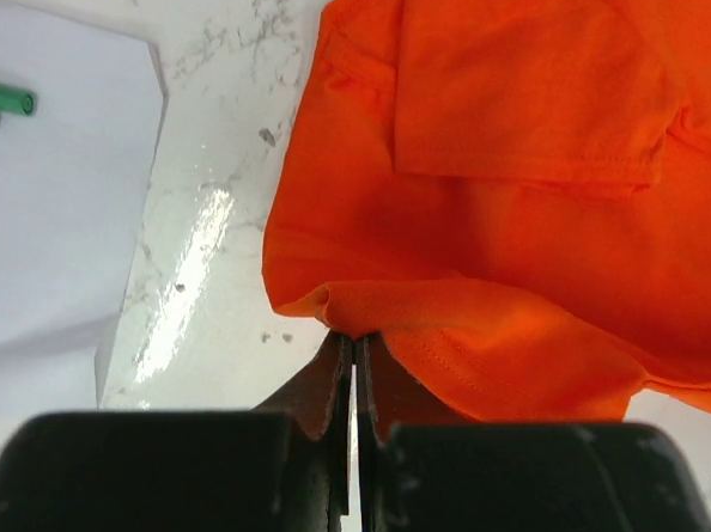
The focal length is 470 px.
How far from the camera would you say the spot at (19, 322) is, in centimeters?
24.4cm

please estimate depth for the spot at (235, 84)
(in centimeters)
24.5cm

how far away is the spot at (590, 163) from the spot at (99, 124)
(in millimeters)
257mm

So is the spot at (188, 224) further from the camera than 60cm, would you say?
no

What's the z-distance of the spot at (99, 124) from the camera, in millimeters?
239mm

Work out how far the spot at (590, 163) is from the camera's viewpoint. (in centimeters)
25.0cm

